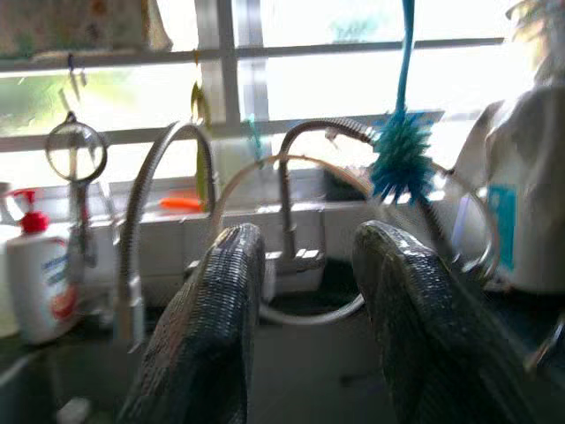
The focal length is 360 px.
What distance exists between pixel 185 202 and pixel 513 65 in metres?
0.497

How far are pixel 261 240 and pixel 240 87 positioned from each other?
461 millimetres

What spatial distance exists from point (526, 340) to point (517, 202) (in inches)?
5.90

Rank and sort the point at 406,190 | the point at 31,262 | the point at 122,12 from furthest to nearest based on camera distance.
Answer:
the point at 122,12 → the point at 31,262 → the point at 406,190

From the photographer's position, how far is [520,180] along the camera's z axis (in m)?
0.398

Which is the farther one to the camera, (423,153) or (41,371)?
(41,371)

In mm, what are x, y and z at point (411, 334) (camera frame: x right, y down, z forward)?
(23, 22, 64)

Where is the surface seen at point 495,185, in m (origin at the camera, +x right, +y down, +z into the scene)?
(0.265, -0.035, 0.441)

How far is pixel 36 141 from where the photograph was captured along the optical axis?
1.606 ft

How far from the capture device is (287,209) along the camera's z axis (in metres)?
0.466

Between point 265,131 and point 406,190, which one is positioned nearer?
point 406,190

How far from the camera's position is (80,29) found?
469 mm

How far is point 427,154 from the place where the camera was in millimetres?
325

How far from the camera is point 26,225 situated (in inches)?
17.22

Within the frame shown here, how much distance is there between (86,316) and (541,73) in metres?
0.663

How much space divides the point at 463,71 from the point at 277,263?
0.397m

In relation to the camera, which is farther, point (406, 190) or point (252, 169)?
point (252, 169)

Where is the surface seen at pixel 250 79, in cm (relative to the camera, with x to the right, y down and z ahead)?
(-5.4, -19.8, 51.6)

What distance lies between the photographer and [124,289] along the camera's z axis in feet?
0.917

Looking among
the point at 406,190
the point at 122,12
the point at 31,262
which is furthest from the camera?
the point at 122,12

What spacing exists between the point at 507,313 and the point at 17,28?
2.371 ft

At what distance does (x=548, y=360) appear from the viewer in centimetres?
32.4

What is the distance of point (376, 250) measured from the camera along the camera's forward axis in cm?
8.5
